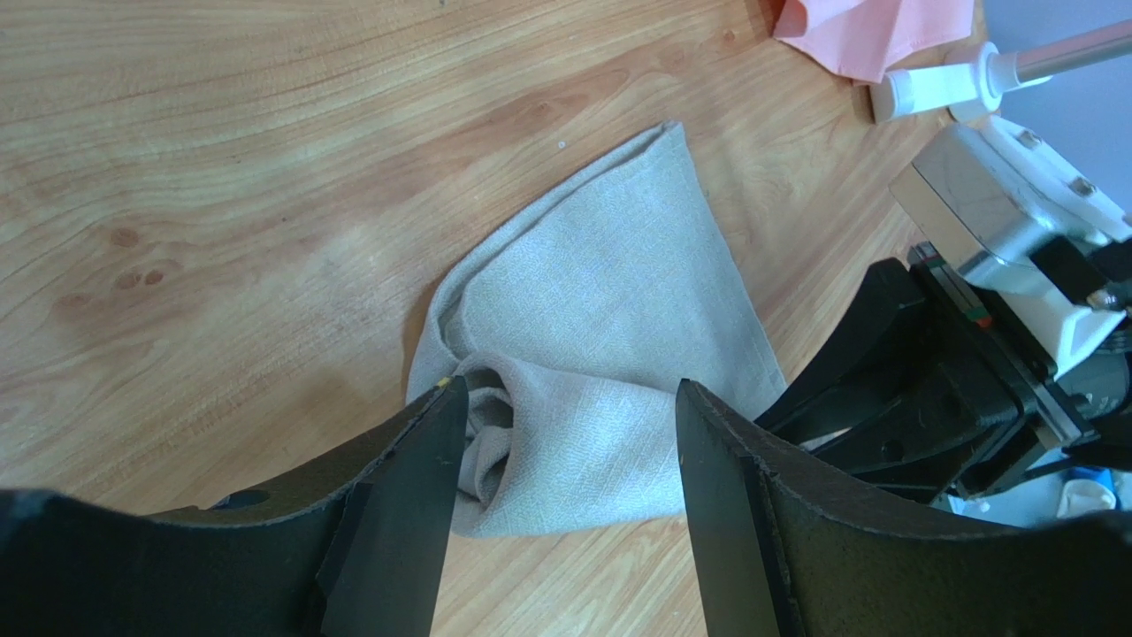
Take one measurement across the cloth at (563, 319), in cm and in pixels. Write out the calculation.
Real size ≈ 12.5 cm
Endpoints: (520, 212), (644, 519)
Apparent size = √((644 - 520)² + (519 - 212)²) = 331 px
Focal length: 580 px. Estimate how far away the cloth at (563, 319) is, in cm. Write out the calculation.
Distance = focal length × real size / apparent size = 580 × 12.5 / 331 = 21.9 cm
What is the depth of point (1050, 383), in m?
0.174
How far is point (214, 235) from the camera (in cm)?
15.4
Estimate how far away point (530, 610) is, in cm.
21.8
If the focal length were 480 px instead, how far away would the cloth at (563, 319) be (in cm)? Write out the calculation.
Distance = focal length × real size / apparent size = 480 × 12.5 / 331 = 18.1 cm
